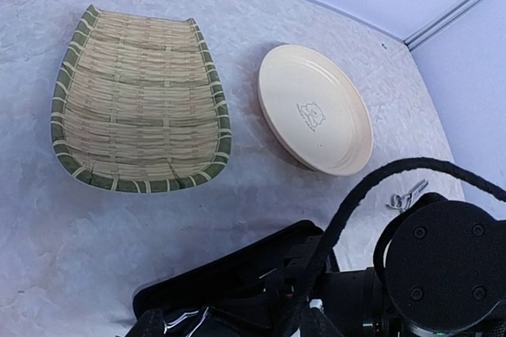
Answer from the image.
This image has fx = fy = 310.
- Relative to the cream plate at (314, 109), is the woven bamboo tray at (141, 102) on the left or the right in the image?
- Left
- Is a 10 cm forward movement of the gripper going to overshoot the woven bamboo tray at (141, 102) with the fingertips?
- No
